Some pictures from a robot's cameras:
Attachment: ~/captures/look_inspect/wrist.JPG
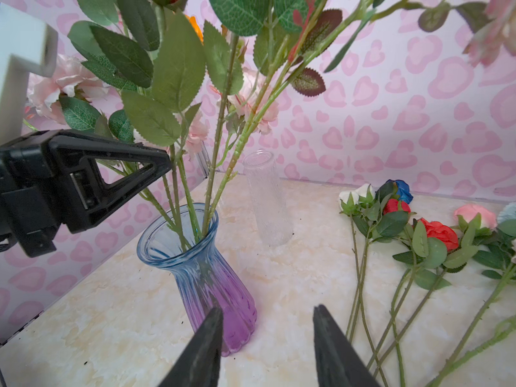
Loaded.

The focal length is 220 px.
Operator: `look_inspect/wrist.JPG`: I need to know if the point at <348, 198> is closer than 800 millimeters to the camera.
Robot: Yes.
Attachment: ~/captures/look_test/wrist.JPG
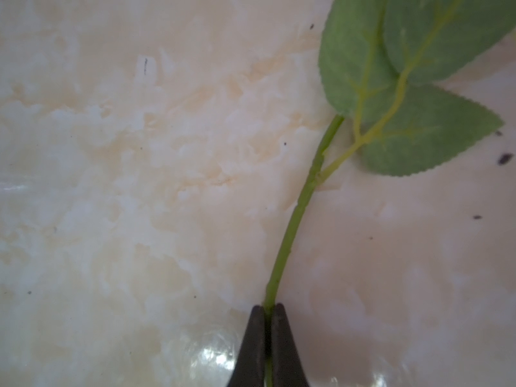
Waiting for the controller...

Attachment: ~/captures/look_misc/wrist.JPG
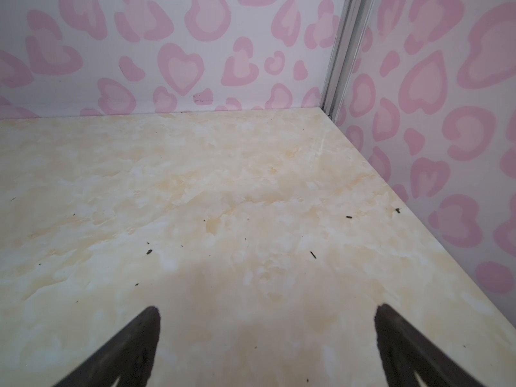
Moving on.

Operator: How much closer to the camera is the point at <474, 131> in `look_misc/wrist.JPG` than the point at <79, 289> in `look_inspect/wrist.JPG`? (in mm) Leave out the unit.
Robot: 311
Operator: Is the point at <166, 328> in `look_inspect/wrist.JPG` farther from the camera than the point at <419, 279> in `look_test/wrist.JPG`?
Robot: Yes.
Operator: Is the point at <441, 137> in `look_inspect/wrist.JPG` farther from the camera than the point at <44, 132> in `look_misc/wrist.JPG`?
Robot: Yes.
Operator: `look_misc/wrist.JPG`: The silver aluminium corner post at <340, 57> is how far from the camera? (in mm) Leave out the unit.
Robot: 405
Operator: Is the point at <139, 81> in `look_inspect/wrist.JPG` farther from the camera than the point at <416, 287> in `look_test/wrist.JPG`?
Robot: Yes.
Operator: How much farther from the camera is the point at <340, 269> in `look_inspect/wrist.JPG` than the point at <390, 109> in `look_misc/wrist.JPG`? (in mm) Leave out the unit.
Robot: 75
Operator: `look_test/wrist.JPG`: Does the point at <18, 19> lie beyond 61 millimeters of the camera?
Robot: Yes.
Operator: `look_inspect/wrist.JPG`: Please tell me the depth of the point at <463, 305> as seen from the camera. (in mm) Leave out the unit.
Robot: 320
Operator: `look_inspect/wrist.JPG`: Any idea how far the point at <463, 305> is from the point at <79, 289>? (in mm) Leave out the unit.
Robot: 798
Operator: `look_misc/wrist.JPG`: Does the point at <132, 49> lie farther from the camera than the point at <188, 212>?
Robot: Yes.
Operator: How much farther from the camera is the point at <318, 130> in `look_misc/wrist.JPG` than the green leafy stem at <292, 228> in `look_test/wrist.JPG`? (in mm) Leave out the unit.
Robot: 285
